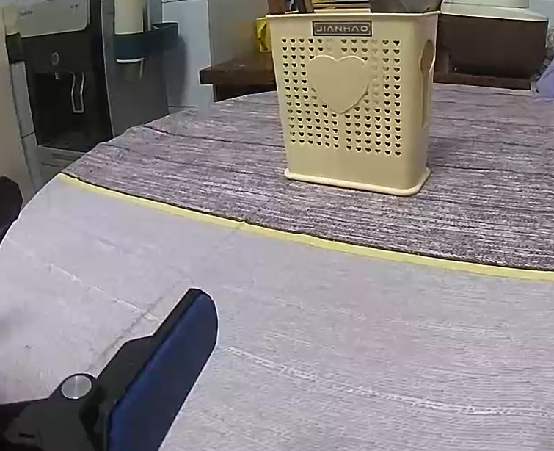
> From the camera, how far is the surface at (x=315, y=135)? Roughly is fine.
16 in.
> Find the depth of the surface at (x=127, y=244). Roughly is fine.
14 in.
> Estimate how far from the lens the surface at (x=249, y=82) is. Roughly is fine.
41 in.
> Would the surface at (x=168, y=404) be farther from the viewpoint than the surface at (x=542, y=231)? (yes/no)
No.
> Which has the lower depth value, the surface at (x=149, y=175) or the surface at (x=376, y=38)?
The surface at (x=376, y=38).
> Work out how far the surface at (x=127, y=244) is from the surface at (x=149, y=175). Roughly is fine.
6 in.
